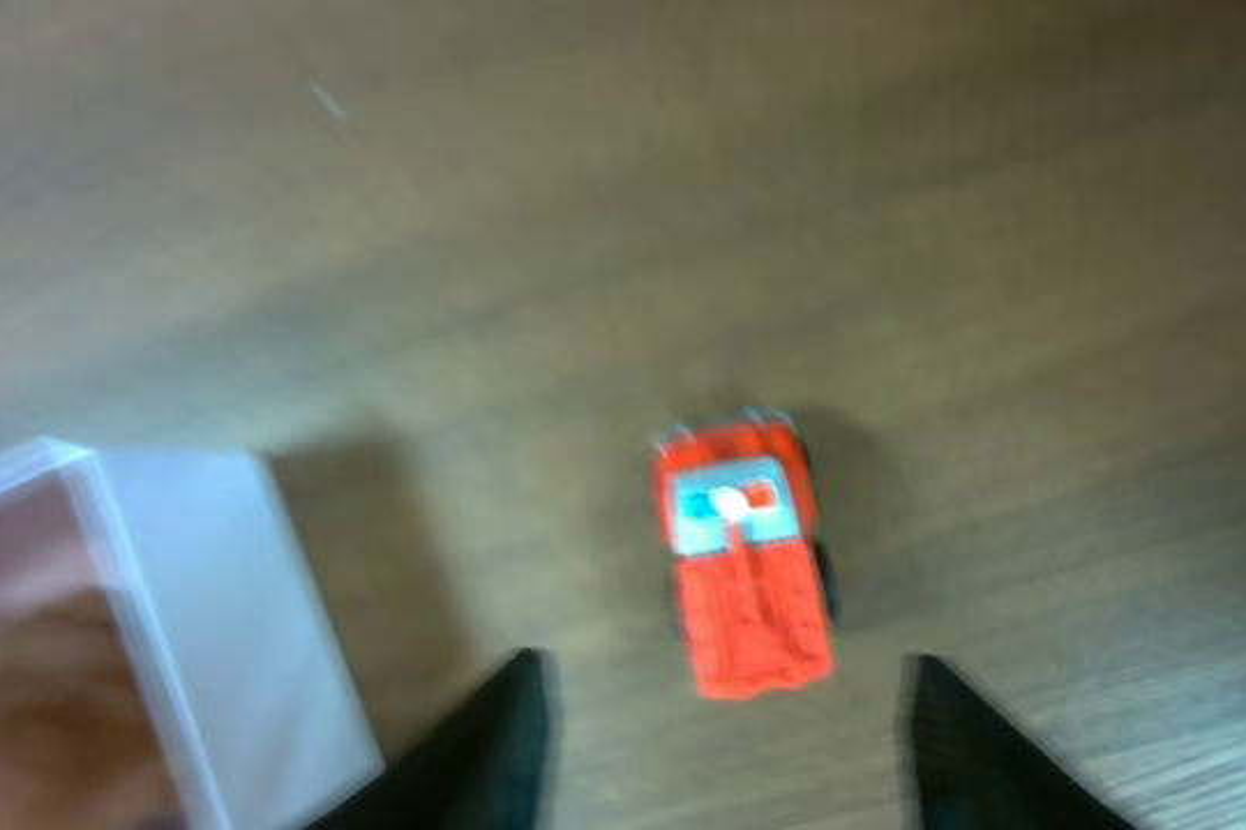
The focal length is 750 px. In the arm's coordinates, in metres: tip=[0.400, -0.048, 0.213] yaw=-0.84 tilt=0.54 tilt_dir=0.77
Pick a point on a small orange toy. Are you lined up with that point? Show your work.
Small orange toy: pixel (737, 492)
Where the gripper would land: (739, 571)
Error right in the image ≈ -0.001 m
Error up in the image ≈ 0.026 m
Image right, in the arm's axes = (cos(yaw), sin(yaw)) = (cos(-0.84), sin(-0.84)) = (0.667, -0.745)
Image up, in the arm's axes = (-sin(yaw), cos(yaw)) = (0.745, 0.667)
Move = error right * image right + error up * image up = -0.001 * (0.667, -0.745) + 0.026 * (0.745, 0.667) = (0.019, 0.018) m
New position = tip + move = (0.400, -0.048) + (0.019, 0.018) = (0.419, -0.030) m
Length of the move = sqrt(0.019^2 + 0.018^2) = 0.026 m
Lined up (within 0.02 m)? 0.026 >= 0.02, so no
